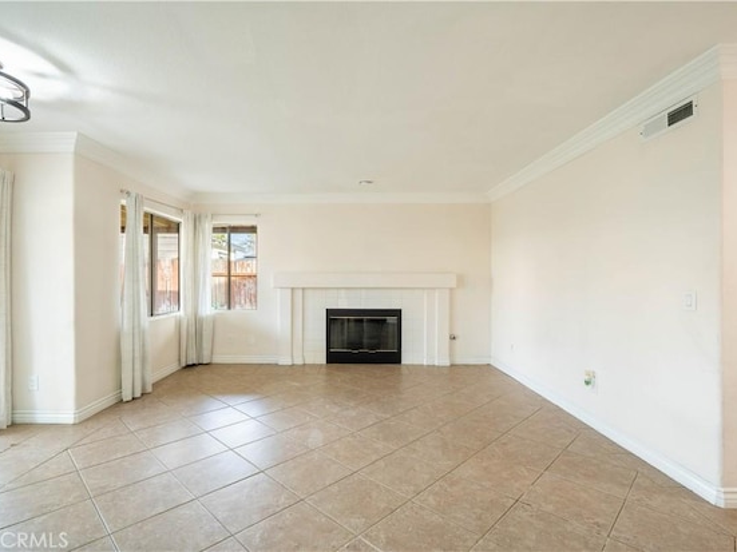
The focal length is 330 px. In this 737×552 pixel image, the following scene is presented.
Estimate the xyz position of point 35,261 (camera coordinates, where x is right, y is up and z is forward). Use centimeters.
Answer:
(-286, 13, 299)

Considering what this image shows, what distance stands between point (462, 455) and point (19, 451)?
10.6ft

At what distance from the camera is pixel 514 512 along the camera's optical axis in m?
1.79

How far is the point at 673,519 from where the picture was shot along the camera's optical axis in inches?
66.5

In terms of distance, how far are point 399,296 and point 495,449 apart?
108 inches

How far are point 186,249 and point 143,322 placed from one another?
1.33 metres

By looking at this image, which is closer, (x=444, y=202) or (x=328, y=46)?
(x=328, y=46)

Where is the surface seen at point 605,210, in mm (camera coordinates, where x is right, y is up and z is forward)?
(1906, 525, 2589)

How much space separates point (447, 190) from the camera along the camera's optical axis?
183 inches

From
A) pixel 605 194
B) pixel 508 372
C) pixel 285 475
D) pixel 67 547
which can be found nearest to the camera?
pixel 67 547

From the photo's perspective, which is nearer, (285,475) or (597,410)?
(285,475)

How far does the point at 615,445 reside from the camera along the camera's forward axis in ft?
8.08

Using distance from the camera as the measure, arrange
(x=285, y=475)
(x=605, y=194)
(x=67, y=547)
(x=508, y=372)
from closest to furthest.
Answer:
(x=67, y=547) → (x=285, y=475) → (x=605, y=194) → (x=508, y=372)

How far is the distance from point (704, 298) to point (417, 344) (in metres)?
3.41

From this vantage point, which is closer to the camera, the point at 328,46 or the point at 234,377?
the point at 328,46

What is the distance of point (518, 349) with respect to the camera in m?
4.06

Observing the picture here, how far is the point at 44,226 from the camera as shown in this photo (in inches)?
117

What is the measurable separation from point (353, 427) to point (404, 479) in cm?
84

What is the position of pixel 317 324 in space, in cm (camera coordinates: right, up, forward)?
(-74, -72, 500)

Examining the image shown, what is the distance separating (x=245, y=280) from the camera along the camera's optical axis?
16.7 ft

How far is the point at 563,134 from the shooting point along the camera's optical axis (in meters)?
2.76

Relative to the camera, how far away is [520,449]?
245 centimetres

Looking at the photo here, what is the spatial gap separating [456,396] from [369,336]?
5.78 ft
